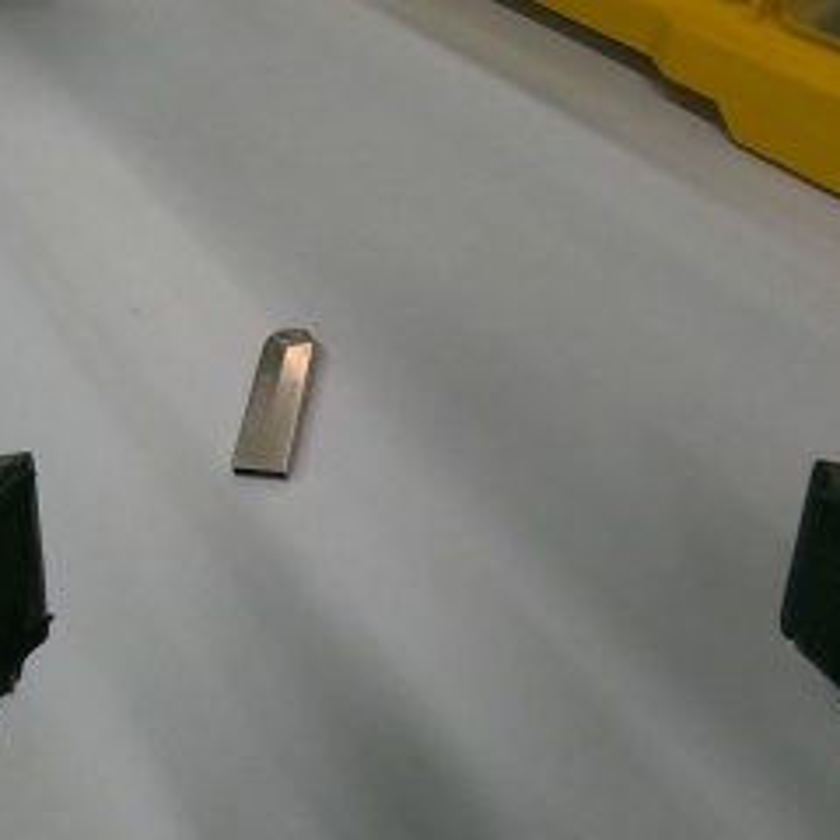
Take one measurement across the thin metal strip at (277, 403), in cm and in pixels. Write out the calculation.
Actual size ≈ 1.3 cm
Endpoints: (248, 396), (303, 410)
Size in pixels = √((303 − 248)² + (410 − 396)²) = 57 px
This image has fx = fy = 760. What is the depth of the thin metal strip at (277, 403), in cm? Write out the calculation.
Depth = focal length × actual size ÷ size in pixels = 760 × 1.3 ÷ 57 = 17.3 cm
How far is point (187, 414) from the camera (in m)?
0.176
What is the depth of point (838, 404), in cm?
15.5
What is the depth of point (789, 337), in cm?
16.5
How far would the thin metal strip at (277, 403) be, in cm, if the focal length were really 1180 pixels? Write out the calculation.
Depth = focal length × actual size ÷ size in pixels = 1180 × 1.3 ÷ 57 = 26.9 cm
